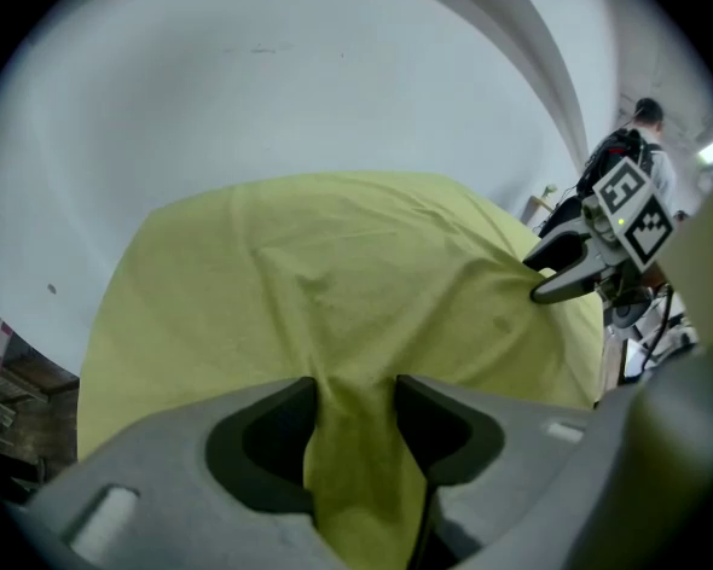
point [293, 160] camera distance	40 cm
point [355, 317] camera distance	14 cm
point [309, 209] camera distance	25 cm
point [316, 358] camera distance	11 cm
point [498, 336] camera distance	14 cm
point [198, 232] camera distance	19 cm
